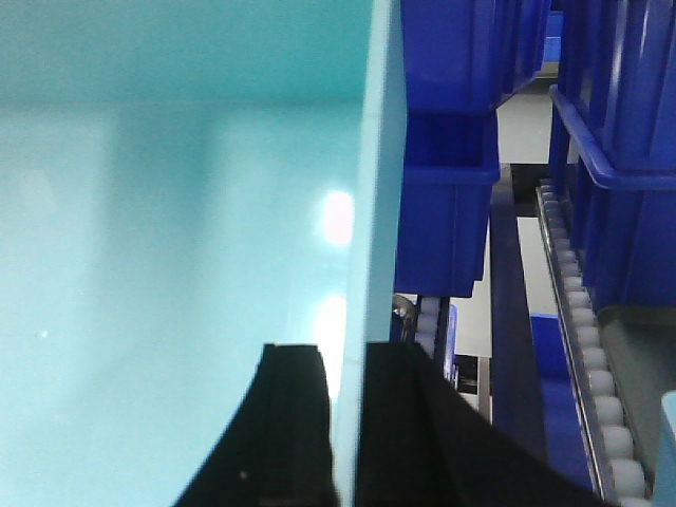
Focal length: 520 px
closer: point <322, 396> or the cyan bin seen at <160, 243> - Point <322, 396>.
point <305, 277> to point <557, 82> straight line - 636 mm.
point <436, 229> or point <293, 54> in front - Point <293, 54>.
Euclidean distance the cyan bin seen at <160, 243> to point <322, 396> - 155 mm.
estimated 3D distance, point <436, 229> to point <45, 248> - 456 mm.
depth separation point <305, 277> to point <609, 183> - 277 mm.
